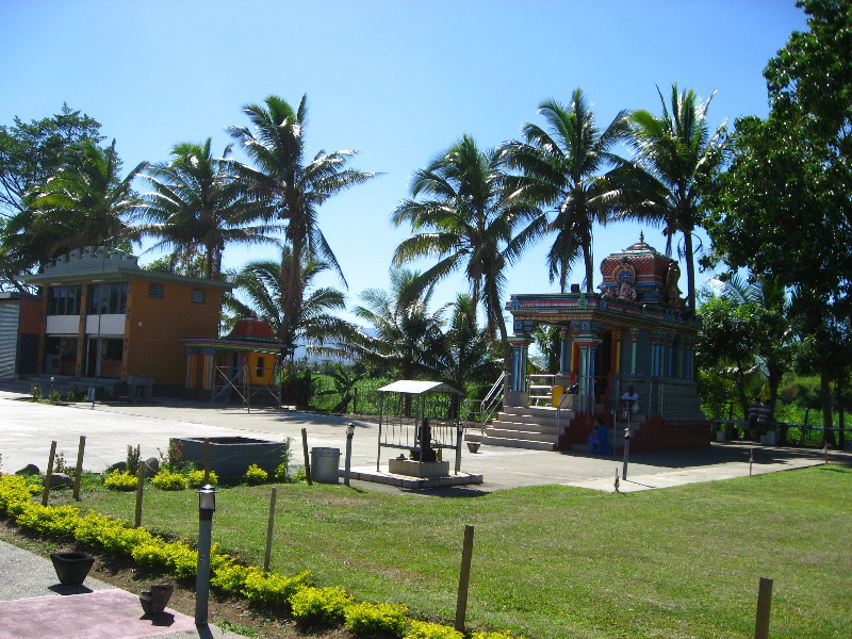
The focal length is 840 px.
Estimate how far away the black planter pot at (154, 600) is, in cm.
673.4
